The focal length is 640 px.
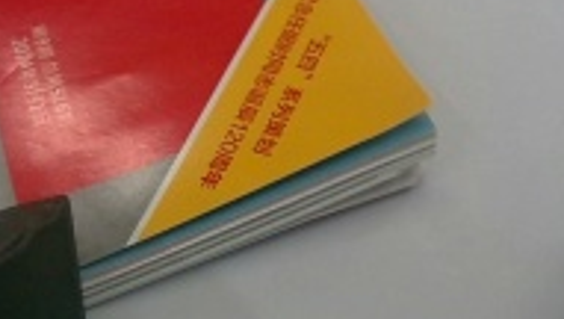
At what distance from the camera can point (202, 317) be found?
10.3 centimetres

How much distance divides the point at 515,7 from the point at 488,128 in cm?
3.0

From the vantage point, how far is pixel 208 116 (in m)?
0.114

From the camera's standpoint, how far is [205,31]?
12.2cm

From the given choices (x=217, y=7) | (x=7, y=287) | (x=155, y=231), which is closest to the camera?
(x=7, y=287)

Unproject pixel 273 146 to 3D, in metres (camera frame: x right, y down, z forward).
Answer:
(-0.001, -0.002, 0.111)

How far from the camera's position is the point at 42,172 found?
110 millimetres

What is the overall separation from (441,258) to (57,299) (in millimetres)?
60

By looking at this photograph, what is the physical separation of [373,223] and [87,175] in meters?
0.048

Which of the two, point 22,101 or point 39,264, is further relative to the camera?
point 22,101

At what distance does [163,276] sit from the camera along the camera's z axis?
0.105m

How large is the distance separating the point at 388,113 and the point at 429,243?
0.078 ft

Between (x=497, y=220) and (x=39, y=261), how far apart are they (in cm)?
7.4

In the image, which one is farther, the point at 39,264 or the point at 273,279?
the point at 273,279

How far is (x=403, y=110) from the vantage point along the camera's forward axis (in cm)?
11.2

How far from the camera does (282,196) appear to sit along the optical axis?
108 millimetres

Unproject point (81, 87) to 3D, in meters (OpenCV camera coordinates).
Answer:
(-0.035, -0.013, 0.117)

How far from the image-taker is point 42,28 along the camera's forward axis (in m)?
0.123

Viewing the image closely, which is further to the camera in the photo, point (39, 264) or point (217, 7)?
point (217, 7)

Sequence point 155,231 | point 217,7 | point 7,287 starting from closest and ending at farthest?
point 7,287 < point 155,231 < point 217,7

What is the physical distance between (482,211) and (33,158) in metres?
0.077

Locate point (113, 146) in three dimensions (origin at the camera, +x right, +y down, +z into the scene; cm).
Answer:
(-2.8, -0.2, 11.2)

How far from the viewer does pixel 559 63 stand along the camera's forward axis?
0.408ft
